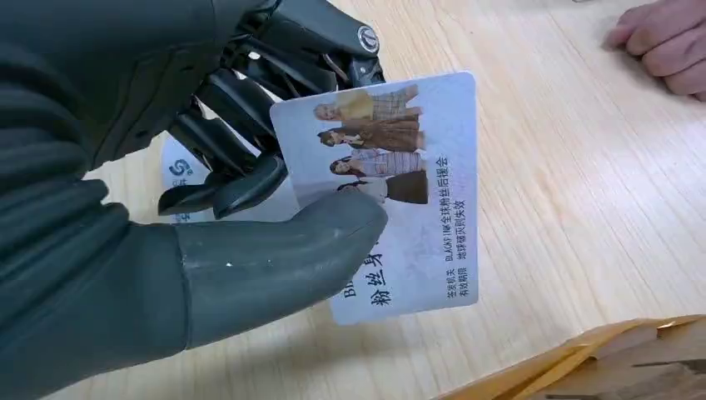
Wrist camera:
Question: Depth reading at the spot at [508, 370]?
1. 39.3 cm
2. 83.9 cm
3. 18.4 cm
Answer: 3.

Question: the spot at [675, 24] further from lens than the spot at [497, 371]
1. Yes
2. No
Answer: 1.

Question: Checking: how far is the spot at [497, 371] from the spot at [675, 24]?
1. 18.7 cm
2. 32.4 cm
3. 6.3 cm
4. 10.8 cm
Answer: 2.

